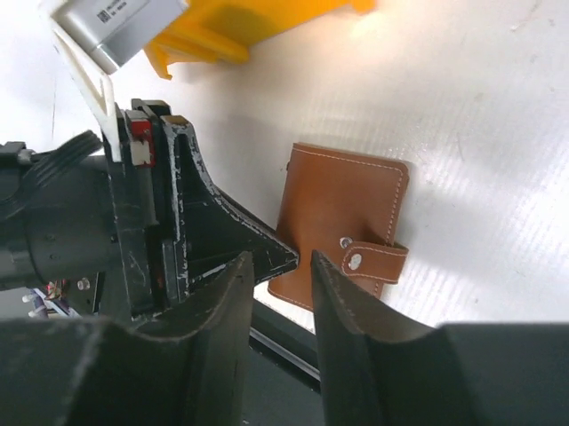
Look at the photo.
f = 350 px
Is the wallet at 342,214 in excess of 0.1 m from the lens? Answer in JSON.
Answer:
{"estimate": true}
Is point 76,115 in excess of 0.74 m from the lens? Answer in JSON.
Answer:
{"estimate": false}
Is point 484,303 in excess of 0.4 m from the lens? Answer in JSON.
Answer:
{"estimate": false}
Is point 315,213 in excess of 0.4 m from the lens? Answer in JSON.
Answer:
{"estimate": false}
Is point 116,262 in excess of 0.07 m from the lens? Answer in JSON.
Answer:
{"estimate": true}
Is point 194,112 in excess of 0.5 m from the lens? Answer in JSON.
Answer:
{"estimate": false}
